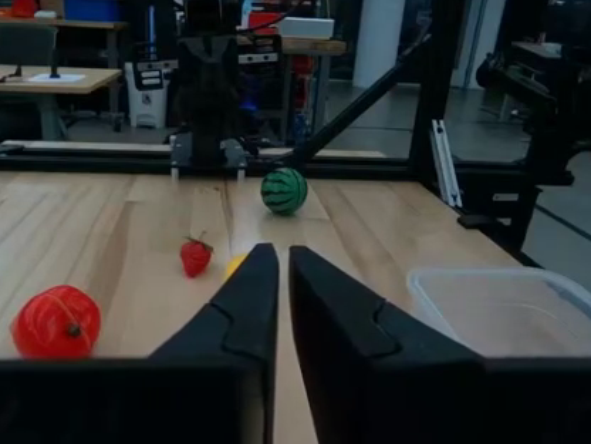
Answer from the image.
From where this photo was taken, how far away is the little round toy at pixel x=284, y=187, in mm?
606
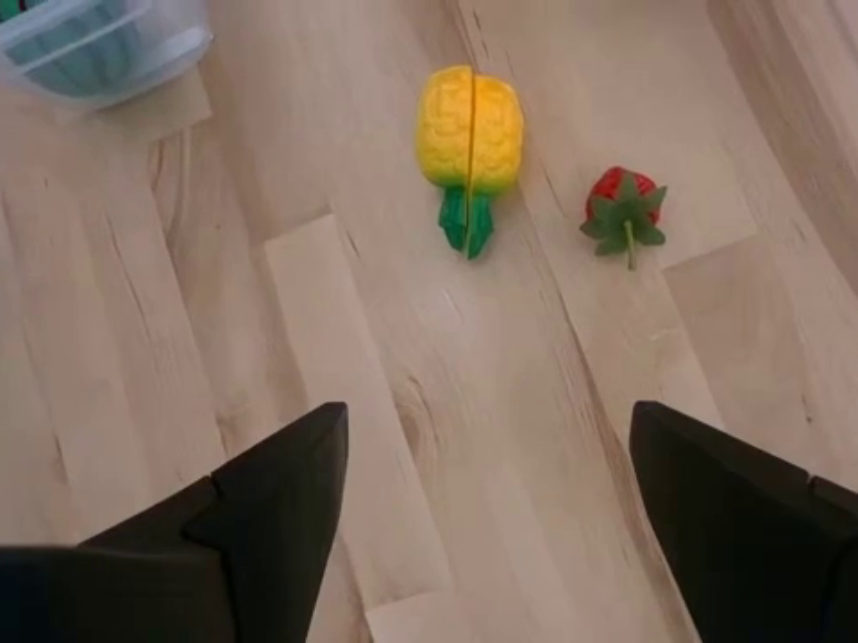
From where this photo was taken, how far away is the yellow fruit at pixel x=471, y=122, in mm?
243
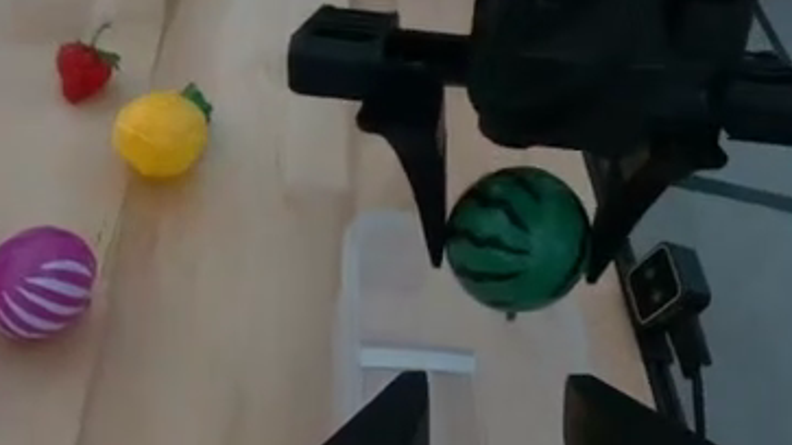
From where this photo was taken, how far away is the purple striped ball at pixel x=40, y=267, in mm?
322
